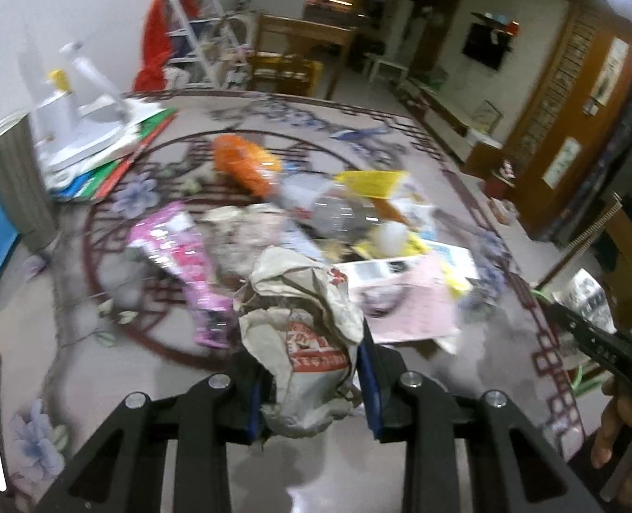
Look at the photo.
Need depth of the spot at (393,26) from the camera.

About 3515 mm from the camera.

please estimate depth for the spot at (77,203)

That's 296 mm.

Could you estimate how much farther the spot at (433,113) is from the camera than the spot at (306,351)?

The spot at (433,113) sits 2702 mm further back.

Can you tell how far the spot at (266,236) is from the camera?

About 228 mm.

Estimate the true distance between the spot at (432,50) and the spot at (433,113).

Best guess: 1416 mm.

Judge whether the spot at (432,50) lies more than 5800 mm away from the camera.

No.

